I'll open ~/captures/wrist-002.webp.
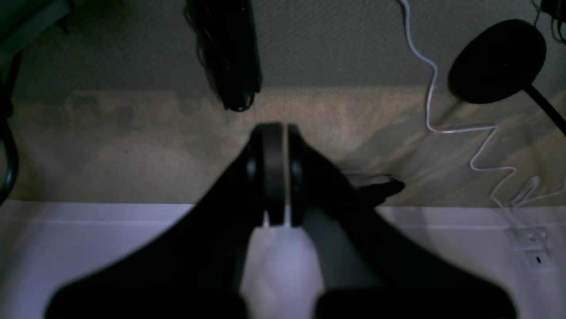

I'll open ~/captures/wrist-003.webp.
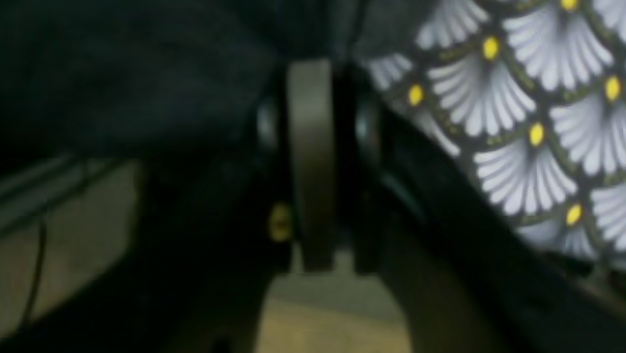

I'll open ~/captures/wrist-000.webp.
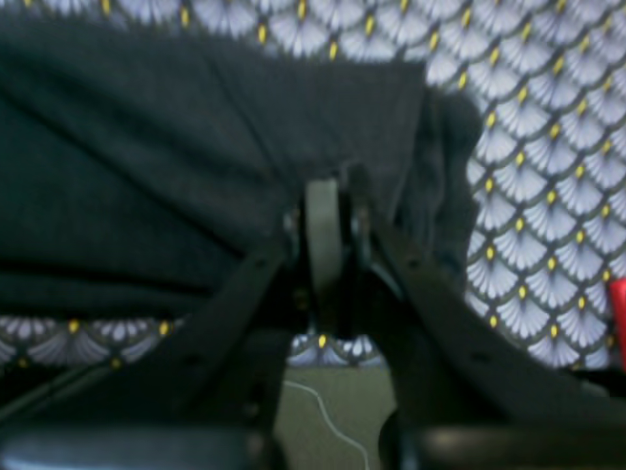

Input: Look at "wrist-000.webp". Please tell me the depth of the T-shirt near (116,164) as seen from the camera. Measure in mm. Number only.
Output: 170
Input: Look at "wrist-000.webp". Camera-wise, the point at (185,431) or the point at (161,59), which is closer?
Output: point at (185,431)
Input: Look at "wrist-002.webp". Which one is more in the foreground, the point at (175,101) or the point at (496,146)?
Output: point at (175,101)
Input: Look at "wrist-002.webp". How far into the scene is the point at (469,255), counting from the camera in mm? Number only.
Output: 1007
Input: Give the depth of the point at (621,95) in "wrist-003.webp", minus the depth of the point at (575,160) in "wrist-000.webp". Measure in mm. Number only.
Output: -62
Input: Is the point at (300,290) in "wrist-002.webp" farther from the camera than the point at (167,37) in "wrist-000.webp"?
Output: yep
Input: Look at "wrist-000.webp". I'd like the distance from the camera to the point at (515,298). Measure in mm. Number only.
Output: 197
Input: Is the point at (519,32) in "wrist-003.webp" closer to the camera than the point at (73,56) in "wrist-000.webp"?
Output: yep
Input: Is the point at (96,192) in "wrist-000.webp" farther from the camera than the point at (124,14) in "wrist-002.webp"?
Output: nope
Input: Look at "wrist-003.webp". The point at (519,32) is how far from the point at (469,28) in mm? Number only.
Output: 15
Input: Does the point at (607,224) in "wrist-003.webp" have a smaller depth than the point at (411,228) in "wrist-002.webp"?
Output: yep
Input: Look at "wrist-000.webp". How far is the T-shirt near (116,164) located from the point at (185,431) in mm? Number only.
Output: 160
